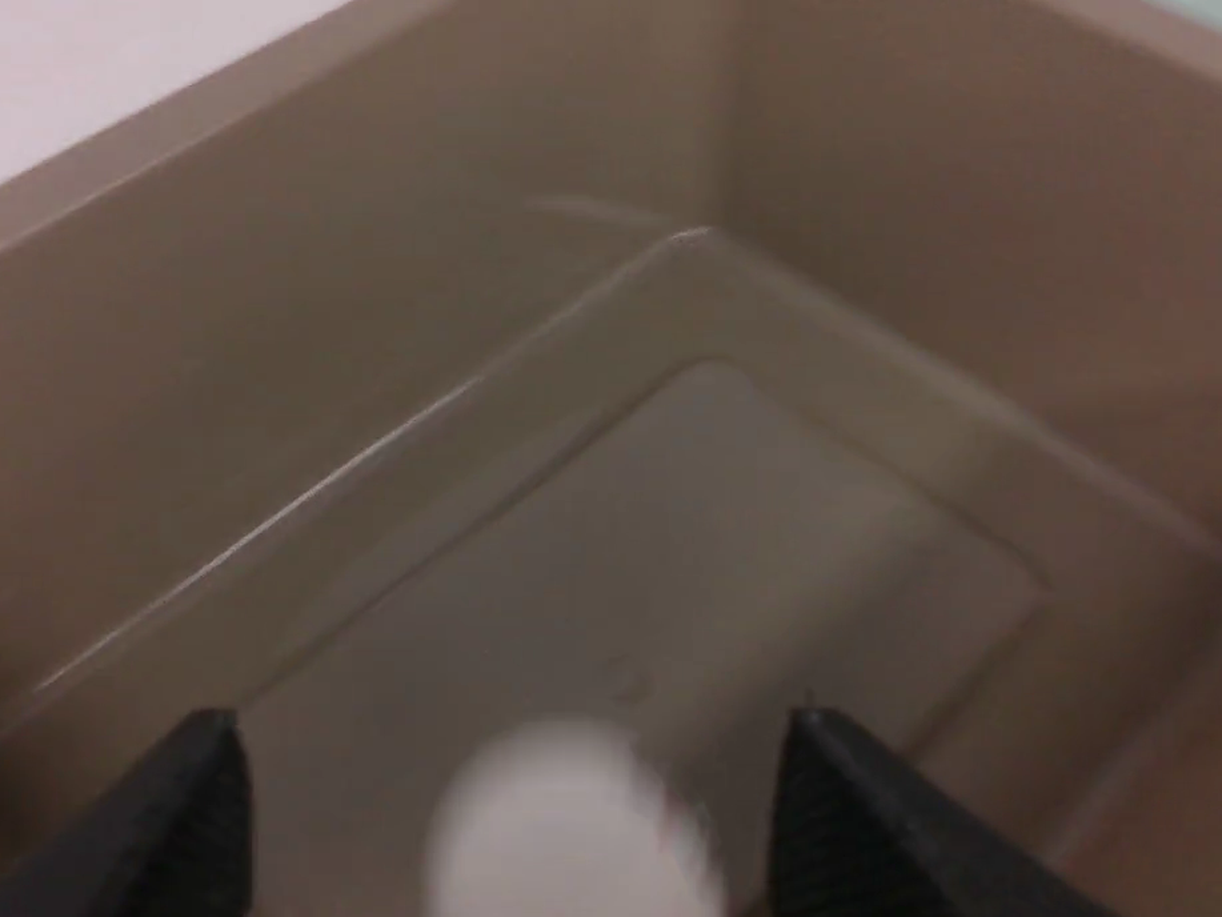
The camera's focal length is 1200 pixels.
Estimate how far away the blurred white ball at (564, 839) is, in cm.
22.7
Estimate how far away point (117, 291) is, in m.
0.21
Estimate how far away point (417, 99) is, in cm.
23.9
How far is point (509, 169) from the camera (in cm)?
27.2
